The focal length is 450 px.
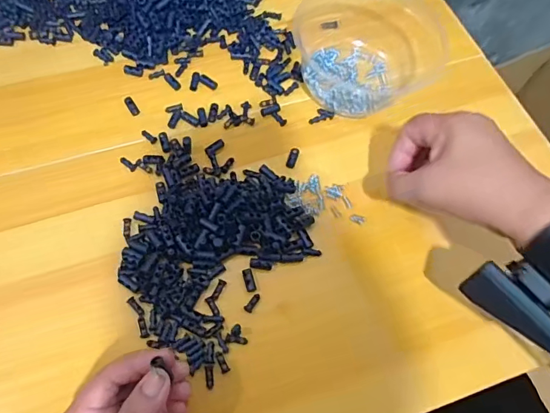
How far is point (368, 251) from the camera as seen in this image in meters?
0.39

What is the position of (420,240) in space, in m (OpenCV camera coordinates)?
(0.122, 0.032, 0.402)

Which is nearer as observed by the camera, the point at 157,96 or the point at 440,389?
the point at 440,389

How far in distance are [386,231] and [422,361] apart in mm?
110

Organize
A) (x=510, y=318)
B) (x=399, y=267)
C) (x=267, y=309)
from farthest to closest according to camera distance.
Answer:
(x=399, y=267), (x=267, y=309), (x=510, y=318)

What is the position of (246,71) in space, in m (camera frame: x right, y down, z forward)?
(-0.032, -0.132, 0.470)

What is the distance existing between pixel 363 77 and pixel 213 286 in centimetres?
27.1

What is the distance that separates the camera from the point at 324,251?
1.263 ft

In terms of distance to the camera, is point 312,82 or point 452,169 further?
point 312,82

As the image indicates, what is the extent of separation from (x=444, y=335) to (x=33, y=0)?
20.18 inches

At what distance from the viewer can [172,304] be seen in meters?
0.34

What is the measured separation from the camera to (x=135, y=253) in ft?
1.15

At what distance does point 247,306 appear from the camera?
350 millimetres

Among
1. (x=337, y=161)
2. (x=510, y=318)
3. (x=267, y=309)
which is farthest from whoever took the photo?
(x=337, y=161)

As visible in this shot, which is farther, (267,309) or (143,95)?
(143,95)

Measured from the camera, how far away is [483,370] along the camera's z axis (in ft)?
1.20

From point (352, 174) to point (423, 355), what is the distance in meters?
0.17

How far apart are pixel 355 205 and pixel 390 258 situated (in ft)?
0.18

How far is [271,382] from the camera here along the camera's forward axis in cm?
32.9

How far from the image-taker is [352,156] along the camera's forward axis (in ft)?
1.44

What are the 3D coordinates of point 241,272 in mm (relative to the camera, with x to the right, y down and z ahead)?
(-29, 55, 361)

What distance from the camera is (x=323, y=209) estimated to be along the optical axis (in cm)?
40.3

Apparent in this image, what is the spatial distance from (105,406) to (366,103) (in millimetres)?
357
